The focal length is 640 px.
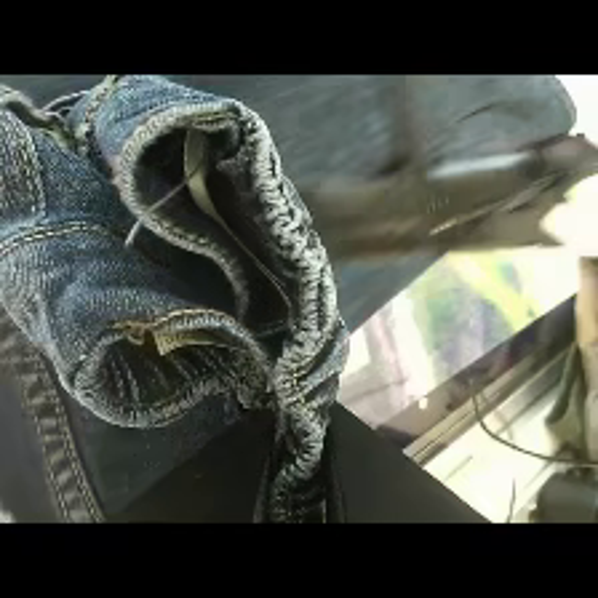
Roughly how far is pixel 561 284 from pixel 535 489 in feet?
0.892

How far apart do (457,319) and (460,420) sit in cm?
11.1

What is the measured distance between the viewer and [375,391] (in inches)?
24.10

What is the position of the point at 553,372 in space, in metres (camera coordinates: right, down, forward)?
(0.355, 0.081, 0.828)

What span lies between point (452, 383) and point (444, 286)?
0.105 metres

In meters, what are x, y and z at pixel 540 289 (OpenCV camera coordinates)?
(0.334, -0.026, 0.820)

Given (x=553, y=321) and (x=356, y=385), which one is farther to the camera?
(x=553, y=321)

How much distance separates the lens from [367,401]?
1.987 ft

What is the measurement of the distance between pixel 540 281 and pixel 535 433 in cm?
19.2

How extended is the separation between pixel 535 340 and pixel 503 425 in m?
0.128

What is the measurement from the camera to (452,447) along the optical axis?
0.684m

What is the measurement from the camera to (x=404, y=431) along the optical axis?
640mm

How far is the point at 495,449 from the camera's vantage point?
2.410 ft

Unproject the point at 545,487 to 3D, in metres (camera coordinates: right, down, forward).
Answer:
(0.320, 0.214, 0.769)

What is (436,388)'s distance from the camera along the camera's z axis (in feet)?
2.214

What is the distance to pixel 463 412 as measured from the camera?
704 millimetres

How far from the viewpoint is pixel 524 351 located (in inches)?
31.14

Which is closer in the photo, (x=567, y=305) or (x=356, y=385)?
(x=356, y=385)

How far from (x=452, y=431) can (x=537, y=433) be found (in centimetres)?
17.3

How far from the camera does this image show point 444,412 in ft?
2.241
